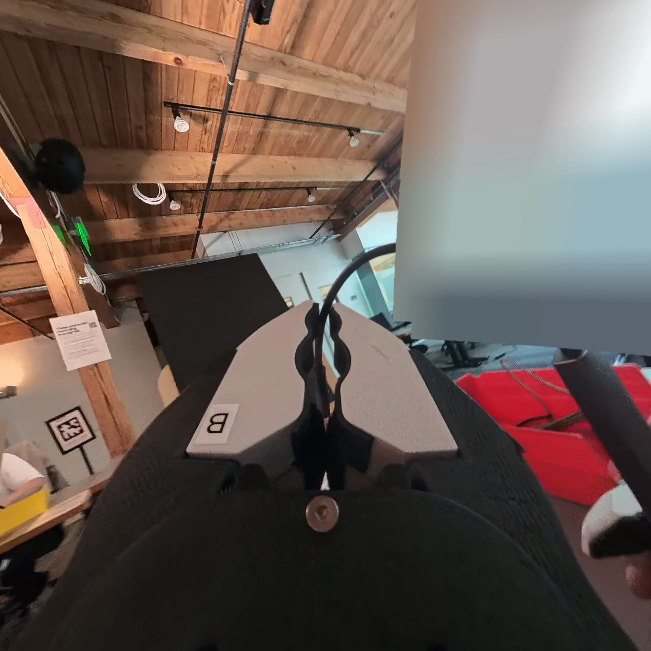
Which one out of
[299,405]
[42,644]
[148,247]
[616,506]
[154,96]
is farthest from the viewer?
[148,247]

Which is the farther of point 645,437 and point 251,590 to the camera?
point 645,437

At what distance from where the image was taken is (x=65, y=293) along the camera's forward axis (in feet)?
7.32

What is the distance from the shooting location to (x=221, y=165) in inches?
126.83

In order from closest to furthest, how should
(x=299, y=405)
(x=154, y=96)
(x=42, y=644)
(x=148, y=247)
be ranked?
(x=42, y=644) → (x=299, y=405) → (x=154, y=96) → (x=148, y=247)

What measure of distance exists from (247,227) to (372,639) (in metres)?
5.14

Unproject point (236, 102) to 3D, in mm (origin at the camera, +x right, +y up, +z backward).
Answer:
(-887, 2216, -2711)

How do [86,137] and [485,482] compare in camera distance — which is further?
[86,137]

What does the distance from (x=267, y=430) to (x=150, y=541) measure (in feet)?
0.09

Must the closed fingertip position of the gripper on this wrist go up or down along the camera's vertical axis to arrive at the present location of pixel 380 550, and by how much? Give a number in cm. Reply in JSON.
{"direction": "down", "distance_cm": 4.7}

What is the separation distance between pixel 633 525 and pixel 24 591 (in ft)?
8.69

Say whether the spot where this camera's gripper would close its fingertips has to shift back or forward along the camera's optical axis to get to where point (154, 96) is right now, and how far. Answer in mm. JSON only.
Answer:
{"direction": "forward", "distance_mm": 2229}

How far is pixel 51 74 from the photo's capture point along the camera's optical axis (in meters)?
1.96

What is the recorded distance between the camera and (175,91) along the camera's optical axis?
2397mm

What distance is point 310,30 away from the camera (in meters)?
2.34

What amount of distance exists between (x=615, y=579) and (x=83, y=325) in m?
3.00

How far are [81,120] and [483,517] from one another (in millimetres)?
3580

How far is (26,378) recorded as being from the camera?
4.79 m

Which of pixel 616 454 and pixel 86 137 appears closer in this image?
pixel 616 454

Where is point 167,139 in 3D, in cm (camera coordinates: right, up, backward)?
(-163.2, 191.9, -281.8)

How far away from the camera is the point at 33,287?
342.1 centimetres

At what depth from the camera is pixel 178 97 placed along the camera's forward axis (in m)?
2.46

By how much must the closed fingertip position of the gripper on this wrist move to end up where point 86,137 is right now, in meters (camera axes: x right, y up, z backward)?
(-2.164, 1.695, -2.328)

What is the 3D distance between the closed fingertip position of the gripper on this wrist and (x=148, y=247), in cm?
551.9

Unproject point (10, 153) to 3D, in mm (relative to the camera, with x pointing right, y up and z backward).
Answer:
(-1616, 884, -1401)

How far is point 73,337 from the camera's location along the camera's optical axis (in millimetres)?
2186

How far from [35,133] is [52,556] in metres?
3.57
